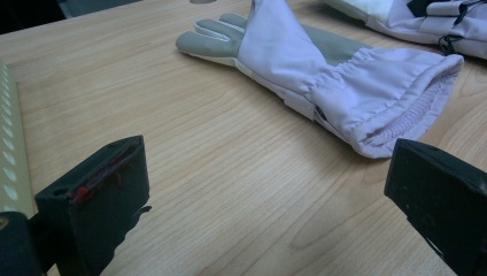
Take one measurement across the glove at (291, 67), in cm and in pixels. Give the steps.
Physical size ~ 24.1 cm
Opposite edges: (182, 33), (439, 114)
Apparent size = sqrt((439 - 182)**2 + (114 - 33)**2) = 269 px
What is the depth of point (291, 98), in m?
0.18
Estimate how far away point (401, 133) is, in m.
0.15
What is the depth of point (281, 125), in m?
0.18
